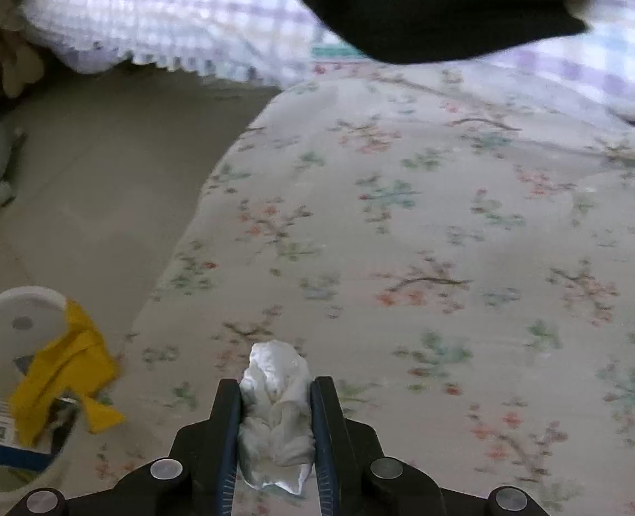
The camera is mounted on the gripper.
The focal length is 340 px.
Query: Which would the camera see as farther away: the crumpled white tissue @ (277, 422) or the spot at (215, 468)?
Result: the crumpled white tissue @ (277, 422)
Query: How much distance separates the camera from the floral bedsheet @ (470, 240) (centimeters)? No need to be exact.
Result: 23 cm
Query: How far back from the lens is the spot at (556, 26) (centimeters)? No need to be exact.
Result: 22 cm
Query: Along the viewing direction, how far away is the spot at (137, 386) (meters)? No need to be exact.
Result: 0.20 m
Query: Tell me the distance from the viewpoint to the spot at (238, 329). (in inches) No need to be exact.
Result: 8 in
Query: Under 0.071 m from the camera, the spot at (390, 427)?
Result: no
